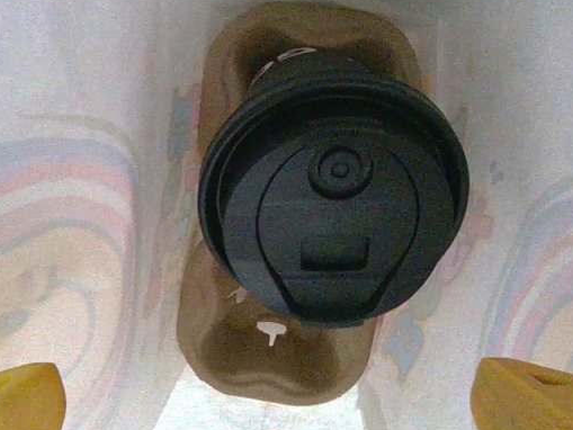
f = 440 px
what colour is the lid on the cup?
the lid is black.
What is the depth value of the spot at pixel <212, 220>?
14.2 cm.
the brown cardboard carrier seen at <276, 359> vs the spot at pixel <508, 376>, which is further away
The brown cardboard carrier seen at <276, 359>.
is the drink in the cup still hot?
can't tell from a photo
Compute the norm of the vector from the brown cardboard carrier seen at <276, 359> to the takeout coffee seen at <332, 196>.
16.9 cm.
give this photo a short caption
lidded cup in a cardboard carrier
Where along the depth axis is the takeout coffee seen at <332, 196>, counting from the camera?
13.1 cm.
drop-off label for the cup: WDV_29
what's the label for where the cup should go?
the cup should go to WDV_29.
